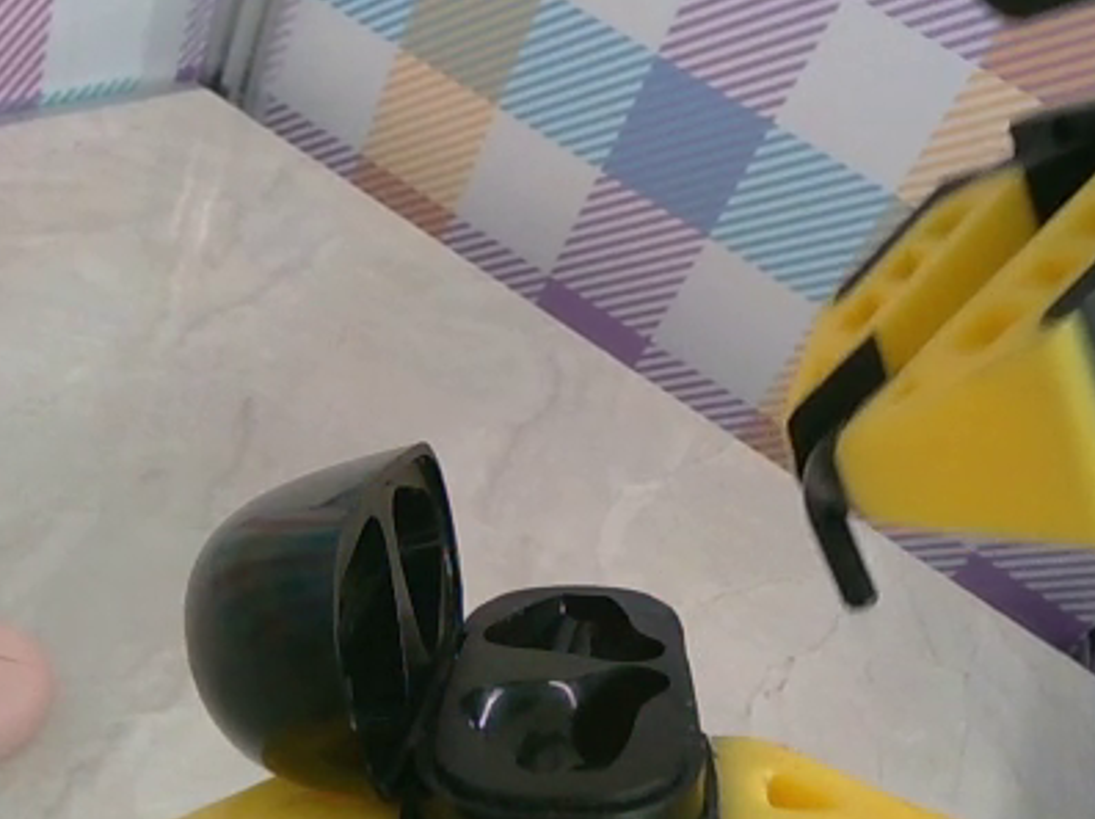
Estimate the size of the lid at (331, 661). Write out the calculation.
True span ≈ 2.4 cm
Endpoints: (301, 478), (353, 788)
Span in pixels = √((353 - 301)² + (788 - 478)²) = 314 px
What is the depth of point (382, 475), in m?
0.09
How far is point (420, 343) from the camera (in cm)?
62.5
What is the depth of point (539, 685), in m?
0.09
